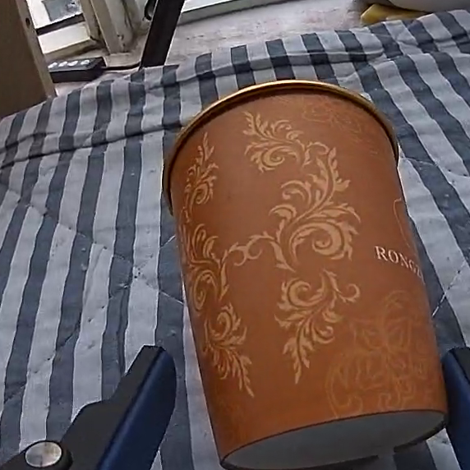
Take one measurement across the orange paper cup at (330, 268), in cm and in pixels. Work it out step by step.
Actual span ≈ 5.5 cm
Endpoints: (185, 297), (417, 252)
Span in pixels = √((417 - 185)² + (297 - 252)²) = 236 px
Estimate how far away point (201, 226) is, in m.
0.12
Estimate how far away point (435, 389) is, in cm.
9.8
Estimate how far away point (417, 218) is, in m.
0.19
